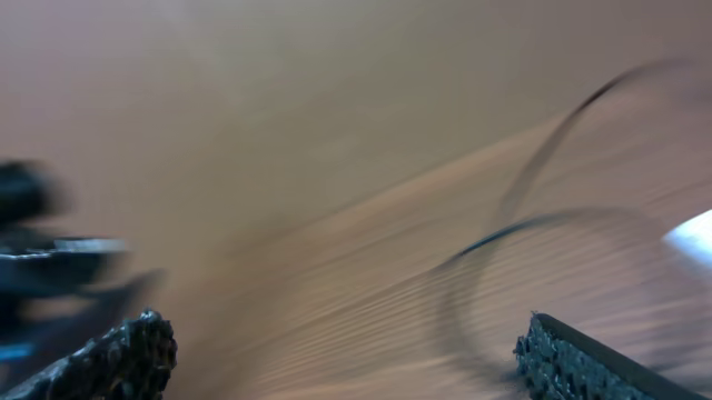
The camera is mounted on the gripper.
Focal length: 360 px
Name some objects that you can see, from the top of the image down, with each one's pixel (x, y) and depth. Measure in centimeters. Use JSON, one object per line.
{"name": "white object", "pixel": [692, 238], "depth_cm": 27.5}
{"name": "black cable", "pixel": [451, 333], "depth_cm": 32.0}

